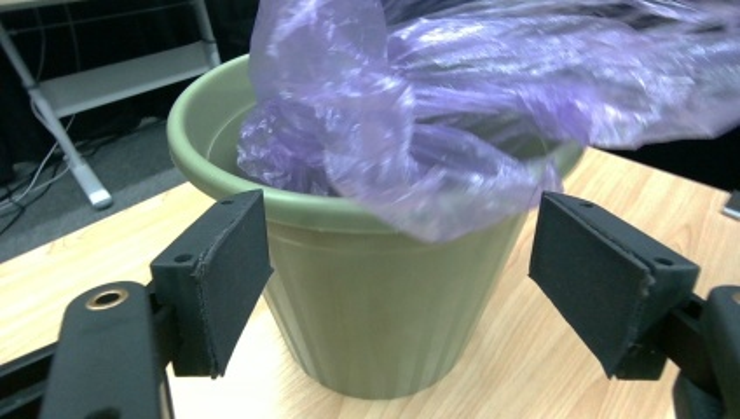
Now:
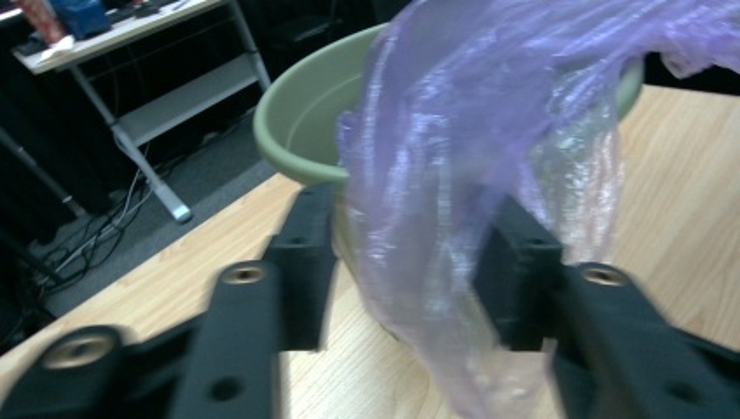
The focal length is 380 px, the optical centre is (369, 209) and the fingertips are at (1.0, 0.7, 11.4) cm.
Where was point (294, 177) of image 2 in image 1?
[201, 187]
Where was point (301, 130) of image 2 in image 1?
[222, 136]
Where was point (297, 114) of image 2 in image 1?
[223, 118]
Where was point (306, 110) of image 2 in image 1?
[233, 116]
